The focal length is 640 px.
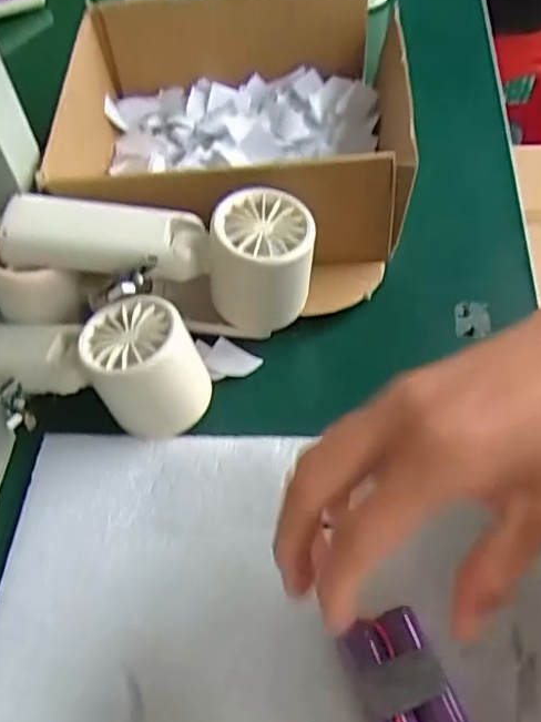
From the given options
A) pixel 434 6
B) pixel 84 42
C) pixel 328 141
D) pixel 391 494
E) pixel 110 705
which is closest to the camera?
pixel 391 494

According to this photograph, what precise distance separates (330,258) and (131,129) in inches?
8.10

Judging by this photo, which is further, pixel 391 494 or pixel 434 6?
pixel 434 6

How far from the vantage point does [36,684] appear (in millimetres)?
263

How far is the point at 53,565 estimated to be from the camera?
298 mm

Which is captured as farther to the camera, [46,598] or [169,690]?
[46,598]

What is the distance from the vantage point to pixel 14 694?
0.855ft

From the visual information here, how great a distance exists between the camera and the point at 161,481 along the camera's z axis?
32.2 cm

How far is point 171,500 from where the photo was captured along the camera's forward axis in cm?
31.5

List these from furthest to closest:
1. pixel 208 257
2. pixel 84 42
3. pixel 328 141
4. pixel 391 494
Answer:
1. pixel 84 42
2. pixel 328 141
3. pixel 208 257
4. pixel 391 494

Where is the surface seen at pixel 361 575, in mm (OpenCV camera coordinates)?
(29, 68, 194)

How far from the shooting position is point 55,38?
0.72 metres

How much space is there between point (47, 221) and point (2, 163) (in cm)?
4.1

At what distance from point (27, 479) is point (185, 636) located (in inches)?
4.64

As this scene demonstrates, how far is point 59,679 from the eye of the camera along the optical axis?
0.870 ft

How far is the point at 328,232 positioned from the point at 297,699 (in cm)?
26.7

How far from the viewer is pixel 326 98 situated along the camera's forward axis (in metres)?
0.51

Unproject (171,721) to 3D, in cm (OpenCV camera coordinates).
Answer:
(-4.3, 15.3, 25.1)

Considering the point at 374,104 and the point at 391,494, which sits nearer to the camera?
the point at 391,494

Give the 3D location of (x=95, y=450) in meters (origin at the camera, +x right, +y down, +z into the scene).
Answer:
(-0.092, 0.049, 0.338)

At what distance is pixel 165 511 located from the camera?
31.2 centimetres

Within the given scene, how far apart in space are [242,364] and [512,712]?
0.23 metres

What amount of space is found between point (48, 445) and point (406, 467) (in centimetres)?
21.8
